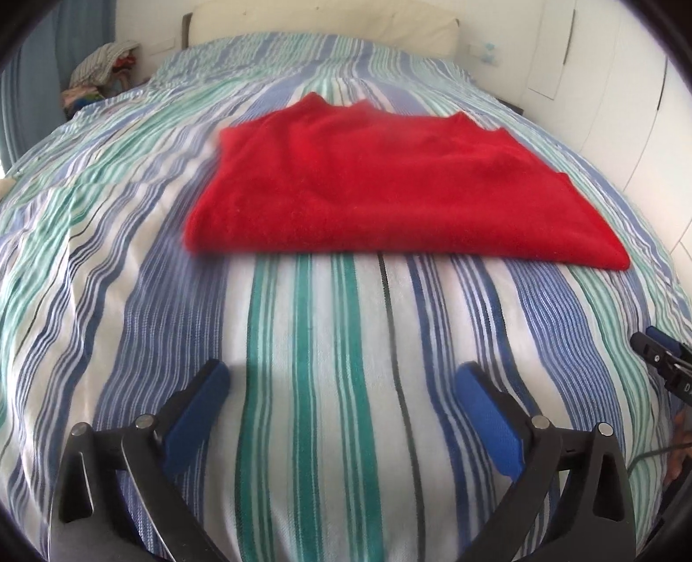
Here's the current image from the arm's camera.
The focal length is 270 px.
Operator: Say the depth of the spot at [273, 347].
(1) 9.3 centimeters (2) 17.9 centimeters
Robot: 1
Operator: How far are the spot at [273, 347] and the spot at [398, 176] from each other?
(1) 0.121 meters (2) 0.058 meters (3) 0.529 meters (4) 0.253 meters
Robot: 1
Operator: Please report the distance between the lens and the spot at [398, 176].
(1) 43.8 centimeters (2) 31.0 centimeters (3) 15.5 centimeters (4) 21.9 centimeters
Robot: 3
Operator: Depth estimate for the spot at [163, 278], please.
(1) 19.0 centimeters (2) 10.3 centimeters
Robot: 2
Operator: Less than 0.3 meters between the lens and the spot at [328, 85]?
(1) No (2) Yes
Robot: 1
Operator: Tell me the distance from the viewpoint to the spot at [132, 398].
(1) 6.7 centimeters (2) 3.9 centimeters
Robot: 1
